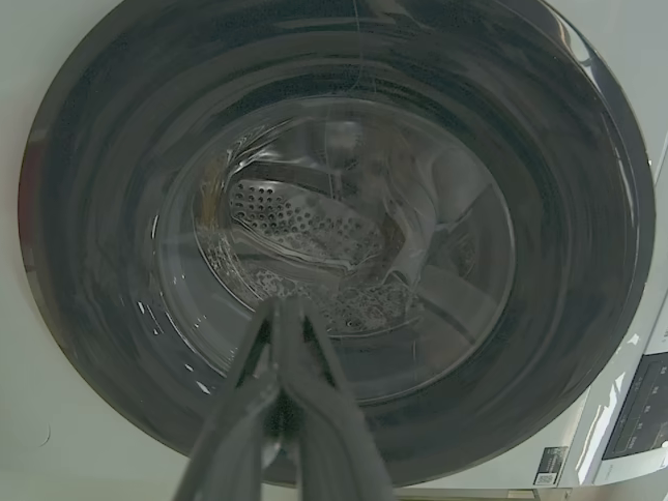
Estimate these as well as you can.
**How far is the spot at (493,62) from where the picture was taken? Use centimeters.**
33.3

**what depth is the spot at (302,275) at
Use centimeters.**
46.8

**Which is closer to where the photo was taken from, the spot at (260,10) or the spot at (443,198)?**
spot at (260,10)

